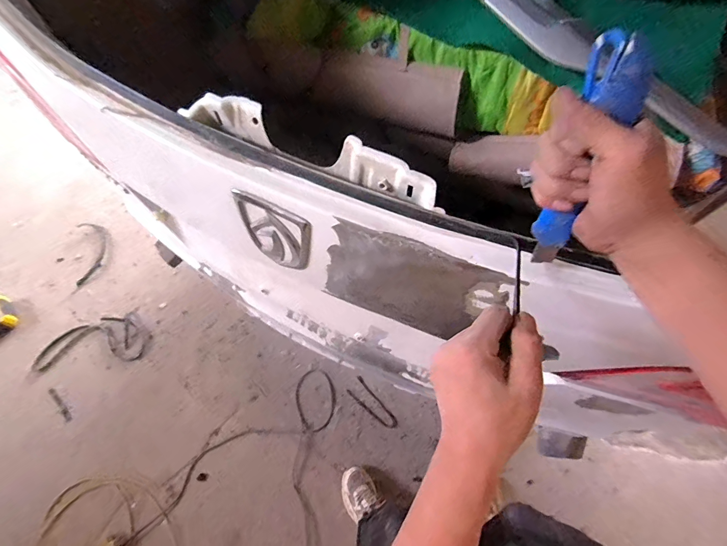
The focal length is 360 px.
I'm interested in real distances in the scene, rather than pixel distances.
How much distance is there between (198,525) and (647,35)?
1.831 metres

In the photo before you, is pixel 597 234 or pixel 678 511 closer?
pixel 597 234

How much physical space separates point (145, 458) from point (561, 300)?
5.085ft

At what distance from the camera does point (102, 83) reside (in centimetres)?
46.4

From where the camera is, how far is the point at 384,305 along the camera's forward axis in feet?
1.586

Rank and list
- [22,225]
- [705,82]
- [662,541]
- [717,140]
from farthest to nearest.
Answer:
[22,225], [662,541], [705,82], [717,140]

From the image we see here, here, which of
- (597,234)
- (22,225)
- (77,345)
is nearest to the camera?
(597,234)

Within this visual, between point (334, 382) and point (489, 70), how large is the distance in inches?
46.17

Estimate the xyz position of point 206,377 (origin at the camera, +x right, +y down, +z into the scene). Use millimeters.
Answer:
(-629, 417, 1454)

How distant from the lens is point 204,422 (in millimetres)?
1382

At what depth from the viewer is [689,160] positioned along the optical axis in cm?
62.8

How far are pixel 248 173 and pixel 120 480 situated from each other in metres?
1.436

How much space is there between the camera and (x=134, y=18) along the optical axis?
0.754 metres

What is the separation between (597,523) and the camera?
1.273 meters

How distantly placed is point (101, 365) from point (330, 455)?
40.17 inches

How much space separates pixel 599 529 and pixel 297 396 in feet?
3.835

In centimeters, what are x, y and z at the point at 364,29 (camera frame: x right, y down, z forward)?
(0.3, -49.9, 74.7)

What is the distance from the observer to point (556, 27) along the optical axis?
606 mm

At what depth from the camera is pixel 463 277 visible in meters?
0.378

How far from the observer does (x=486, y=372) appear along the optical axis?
26.0cm

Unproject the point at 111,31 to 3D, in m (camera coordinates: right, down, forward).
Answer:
(-0.503, -0.481, 0.726)

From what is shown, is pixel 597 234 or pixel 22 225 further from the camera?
pixel 22 225

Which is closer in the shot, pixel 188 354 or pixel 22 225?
pixel 188 354
